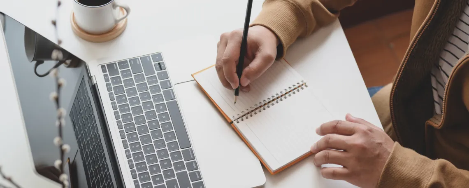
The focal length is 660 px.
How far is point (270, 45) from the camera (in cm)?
116.9
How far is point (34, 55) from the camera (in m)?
1.12
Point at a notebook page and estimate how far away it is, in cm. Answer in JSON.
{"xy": [258, 87], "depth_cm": 116.9}
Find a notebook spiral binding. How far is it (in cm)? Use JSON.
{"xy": [270, 102], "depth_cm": 115.0}
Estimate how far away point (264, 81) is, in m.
1.18
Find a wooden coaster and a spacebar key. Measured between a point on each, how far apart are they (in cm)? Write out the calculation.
Wooden coaster: pixel (100, 36), depth ≈ 119.1 cm
Spacebar key: pixel (178, 124), depth ≈ 112.2 cm
Offset across the image ≈ 21.6 cm
Depth offset = 119.1 - 112.2 = 6.9 cm
Total distance = sqrt(offset across the image^2 + depth offset^2) = sqrt(21.6^2 + 6.9^2) = 22.7 cm
